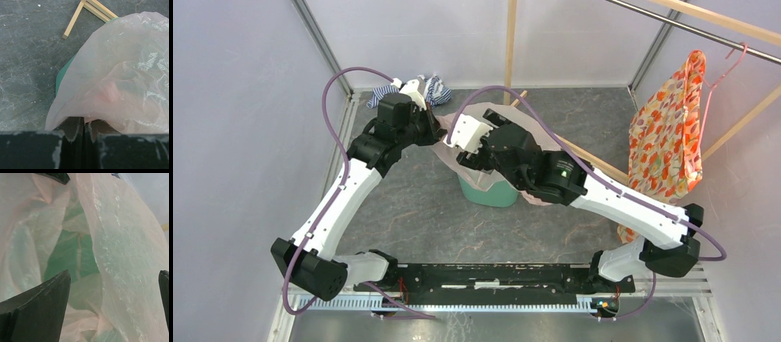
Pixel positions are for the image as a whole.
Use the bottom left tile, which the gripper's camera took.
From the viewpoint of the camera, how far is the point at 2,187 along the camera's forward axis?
0.193 metres

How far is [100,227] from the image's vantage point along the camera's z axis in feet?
0.546

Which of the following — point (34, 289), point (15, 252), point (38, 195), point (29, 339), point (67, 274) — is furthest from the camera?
point (38, 195)

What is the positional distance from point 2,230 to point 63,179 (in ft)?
0.289

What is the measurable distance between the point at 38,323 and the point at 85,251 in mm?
280

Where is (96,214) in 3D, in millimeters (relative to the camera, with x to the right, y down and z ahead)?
(11, -38, 167)

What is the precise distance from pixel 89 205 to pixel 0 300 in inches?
4.49

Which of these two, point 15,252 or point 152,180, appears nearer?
point 15,252

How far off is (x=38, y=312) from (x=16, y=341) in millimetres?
20

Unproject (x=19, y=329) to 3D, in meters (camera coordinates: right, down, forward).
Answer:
(-0.024, 0.028, 0.078)

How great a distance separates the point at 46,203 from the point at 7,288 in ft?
0.334

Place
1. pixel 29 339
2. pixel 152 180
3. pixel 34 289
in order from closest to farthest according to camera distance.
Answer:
pixel 29 339
pixel 34 289
pixel 152 180

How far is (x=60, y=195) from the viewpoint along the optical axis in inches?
8.94

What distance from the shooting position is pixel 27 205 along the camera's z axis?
211 millimetres

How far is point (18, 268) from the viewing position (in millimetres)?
195

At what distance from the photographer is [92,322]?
239 mm

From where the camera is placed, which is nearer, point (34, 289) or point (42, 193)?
point (34, 289)

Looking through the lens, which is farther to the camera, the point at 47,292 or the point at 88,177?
the point at 88,177

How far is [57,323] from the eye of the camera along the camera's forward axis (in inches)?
4.82

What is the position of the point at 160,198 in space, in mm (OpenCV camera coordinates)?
(271, -211, 640)

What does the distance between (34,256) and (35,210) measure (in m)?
0.050

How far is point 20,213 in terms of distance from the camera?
203 mm

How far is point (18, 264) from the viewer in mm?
196
